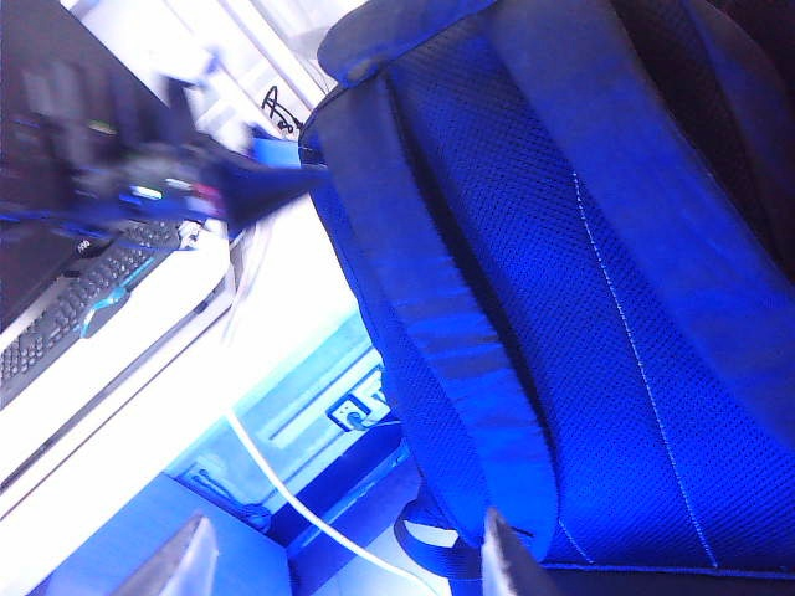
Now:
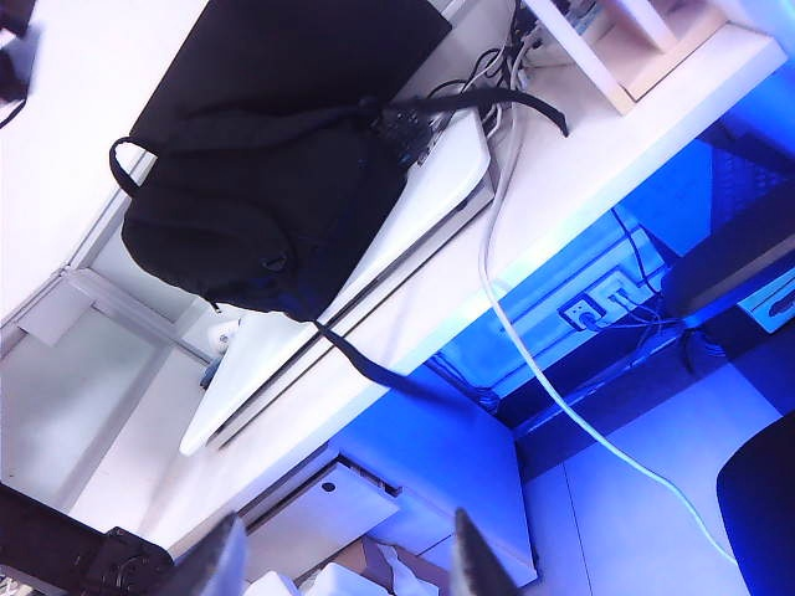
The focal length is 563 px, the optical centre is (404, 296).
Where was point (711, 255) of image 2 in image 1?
hidden
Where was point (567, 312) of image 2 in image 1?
[334, 413]
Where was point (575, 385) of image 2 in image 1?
[348, 489]
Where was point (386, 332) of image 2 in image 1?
[112, 450]
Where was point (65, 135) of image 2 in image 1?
out of view
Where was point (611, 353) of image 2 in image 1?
[379, 451]
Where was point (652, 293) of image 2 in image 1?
hidden
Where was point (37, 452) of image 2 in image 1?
out of view
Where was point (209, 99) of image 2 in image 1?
out of view
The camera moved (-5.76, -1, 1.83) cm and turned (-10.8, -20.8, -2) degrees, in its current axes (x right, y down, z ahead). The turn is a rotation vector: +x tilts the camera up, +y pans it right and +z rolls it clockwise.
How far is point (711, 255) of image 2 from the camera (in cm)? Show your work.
In image 1: hidden, so can't triangulate
Depth by eye ≈ 49.8 cm
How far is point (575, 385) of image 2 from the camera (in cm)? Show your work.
In image 1: (348, 489)
Lens distortion: small
Without the rotation = (348, 489) rotated by (10.8, 20.8, 2) degrees = (550, 381)
Disparity in x = 550 - 575 = -25 px
Pixels from centre = 550 - 404 = 146 px
Depth = (focal length × move right - pixels from centre × move ahead) / disparity = (563 × (-5.76) - 146 × 1.83) / (-25) = (-3242.88 - 267.18) / (-25) = -3510.06 / (-25) = 140.4 cm
